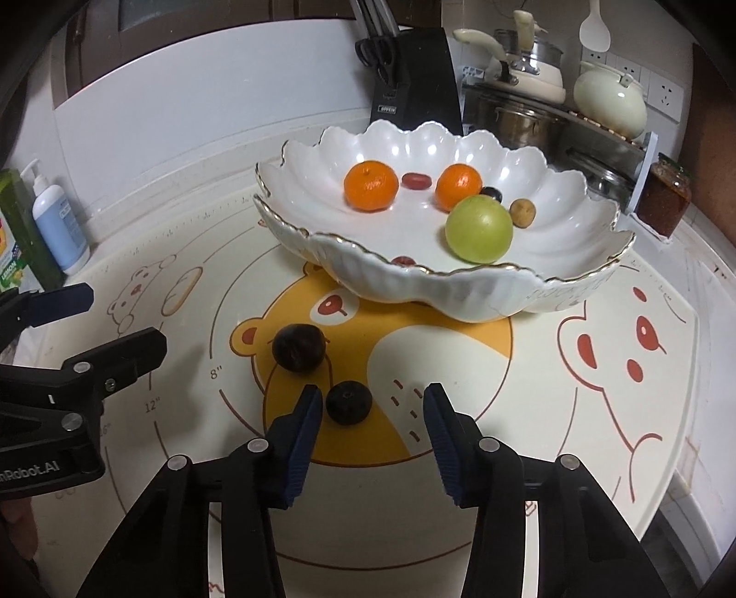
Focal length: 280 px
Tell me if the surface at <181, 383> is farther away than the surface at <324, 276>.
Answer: no
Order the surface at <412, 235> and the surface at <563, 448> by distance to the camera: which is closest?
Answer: The surface at <563, 448> is closer.
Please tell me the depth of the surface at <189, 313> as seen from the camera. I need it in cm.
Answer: That's 17.5 cm.
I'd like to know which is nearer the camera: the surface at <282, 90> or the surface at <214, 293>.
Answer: That's the surface at <214, 293>.
